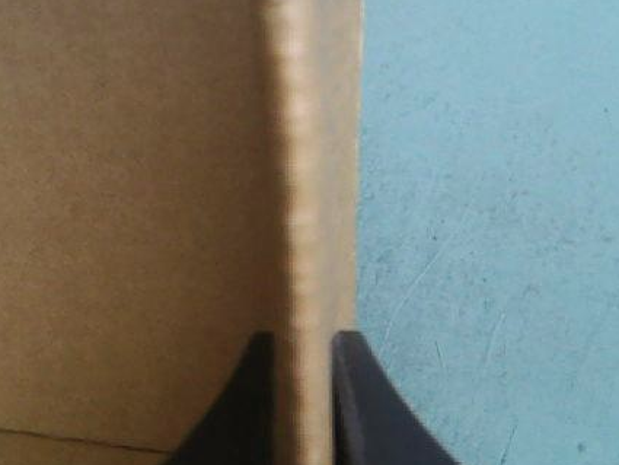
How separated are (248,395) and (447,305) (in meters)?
0.268

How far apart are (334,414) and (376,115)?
0.292m

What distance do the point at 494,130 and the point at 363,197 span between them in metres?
0.078

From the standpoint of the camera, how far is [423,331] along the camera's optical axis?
13.77 inches

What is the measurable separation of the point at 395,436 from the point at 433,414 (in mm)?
266

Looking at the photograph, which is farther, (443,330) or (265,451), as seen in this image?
(443,330)

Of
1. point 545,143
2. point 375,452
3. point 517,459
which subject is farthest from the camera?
point 545,143

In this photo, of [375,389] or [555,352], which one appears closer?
[375,389]

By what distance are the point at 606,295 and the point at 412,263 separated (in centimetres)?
9.6

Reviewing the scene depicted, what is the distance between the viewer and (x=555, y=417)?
34.5cm

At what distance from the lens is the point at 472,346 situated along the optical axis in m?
0.350

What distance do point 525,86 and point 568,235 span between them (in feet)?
0.267

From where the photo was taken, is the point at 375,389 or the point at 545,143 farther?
the point at 545,143

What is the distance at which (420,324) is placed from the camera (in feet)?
1.149

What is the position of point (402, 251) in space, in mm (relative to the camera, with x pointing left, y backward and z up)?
(-46, -357, -9)

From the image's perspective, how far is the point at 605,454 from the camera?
1.126ft

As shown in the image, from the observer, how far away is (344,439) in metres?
0.088

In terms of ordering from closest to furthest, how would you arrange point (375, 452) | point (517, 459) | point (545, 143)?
1. point (375, 452)
2. point (517, 459)
3. point (545, 143)

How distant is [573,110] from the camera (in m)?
0.379

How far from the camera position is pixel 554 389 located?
34.8cm

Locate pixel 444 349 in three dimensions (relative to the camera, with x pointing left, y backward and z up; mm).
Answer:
(-64, -349, -55)

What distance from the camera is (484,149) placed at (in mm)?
371

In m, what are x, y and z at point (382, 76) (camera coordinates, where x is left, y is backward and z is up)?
(-0.038, -0.377, 0.082)
